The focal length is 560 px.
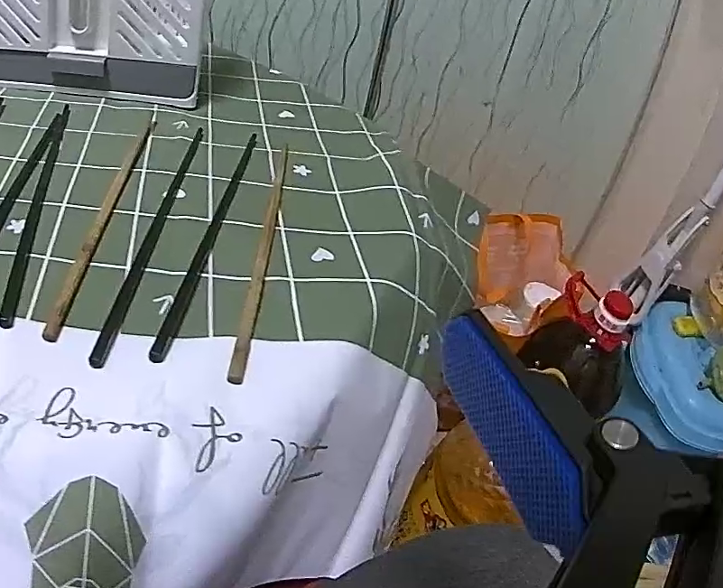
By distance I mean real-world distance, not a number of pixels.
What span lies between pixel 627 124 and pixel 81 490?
34.30 inches

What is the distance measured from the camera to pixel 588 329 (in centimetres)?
63.5

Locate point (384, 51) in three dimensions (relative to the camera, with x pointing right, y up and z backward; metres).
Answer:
(0.044, 0.336, -0.736)

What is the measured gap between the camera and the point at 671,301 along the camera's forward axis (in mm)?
772

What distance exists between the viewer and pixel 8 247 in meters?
0.276

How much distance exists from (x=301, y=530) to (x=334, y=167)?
10.91 inches

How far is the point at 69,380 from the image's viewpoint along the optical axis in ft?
0.777

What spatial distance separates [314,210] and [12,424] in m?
0.252

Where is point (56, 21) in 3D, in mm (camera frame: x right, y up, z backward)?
(-253, 227, -375)

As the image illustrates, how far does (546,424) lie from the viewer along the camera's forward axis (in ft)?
0.286

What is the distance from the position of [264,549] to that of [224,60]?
1.624 feet

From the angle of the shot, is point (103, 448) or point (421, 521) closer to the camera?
point (103, 448)

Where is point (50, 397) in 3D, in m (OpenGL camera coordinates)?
(-0.138, -0.054, -0.225)

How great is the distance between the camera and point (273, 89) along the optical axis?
0.526 m

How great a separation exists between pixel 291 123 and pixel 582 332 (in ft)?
1.386

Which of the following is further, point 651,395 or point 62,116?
point 651,395

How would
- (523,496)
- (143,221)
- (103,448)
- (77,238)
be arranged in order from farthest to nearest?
(143,221), (77,238), (103,448), (523,496)

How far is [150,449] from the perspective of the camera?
0.222m

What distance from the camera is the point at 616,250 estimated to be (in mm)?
836

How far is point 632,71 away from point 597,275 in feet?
1.073

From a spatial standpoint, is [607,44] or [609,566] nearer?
[609,566]

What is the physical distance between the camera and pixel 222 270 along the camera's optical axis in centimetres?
32.2

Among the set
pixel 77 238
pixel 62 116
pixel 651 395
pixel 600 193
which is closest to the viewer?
pixel 77 238
